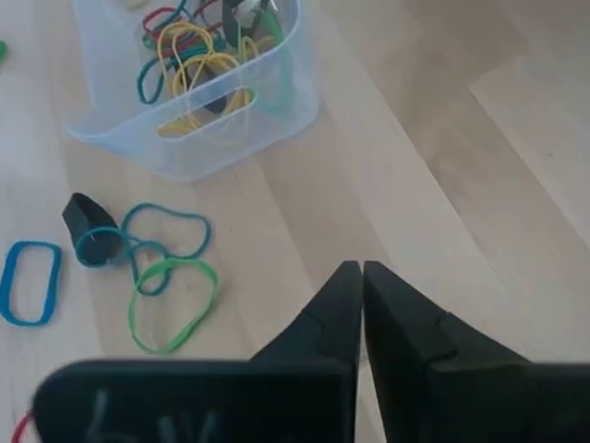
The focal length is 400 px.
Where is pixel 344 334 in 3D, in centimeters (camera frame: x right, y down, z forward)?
(0.8, 1.9, 6.5)

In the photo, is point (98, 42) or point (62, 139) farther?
point (98, 42)

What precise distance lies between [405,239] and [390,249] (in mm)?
10

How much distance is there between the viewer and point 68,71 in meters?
0.350

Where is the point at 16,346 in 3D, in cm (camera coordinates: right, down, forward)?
(-18.5, 8.3, 27.4)

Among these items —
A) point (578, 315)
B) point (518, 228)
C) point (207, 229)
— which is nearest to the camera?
point (578, 315)

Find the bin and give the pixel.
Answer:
(192,79)

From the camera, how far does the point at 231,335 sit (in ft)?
0.772

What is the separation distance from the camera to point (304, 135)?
0.870ft

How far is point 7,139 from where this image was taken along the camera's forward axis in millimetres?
342

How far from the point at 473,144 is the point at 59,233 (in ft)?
0.947

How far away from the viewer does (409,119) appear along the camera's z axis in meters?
0.248

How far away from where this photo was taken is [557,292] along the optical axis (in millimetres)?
195

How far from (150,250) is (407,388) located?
23.1 cm

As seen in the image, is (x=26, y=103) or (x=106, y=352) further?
(x=26, y=103)

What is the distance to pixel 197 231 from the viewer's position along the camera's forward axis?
0.866 ft

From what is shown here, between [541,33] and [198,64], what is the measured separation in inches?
8.90

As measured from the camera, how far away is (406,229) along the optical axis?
22.6 cm
